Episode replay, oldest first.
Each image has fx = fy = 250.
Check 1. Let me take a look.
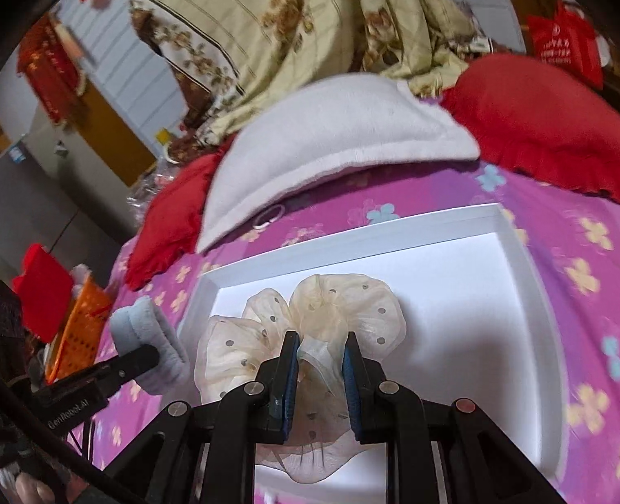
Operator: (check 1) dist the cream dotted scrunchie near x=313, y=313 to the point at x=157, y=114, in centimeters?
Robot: Approximately 123.9 cm
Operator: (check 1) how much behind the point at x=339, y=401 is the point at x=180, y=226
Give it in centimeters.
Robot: Approximately 33.5 cm
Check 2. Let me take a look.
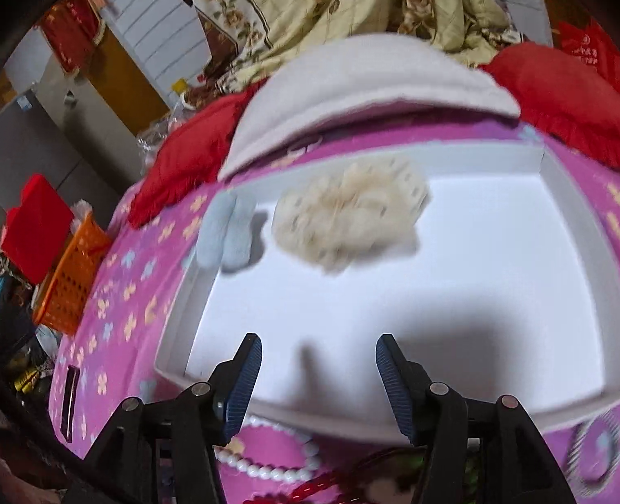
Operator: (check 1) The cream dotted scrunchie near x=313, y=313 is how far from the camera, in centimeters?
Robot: Approximately 13.3 cm
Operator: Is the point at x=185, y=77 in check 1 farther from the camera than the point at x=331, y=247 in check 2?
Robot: Yes
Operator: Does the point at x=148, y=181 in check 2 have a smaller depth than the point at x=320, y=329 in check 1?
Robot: No
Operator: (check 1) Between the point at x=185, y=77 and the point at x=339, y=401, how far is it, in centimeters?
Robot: Approximately 97.6 cm
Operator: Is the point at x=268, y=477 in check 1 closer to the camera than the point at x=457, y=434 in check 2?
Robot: No
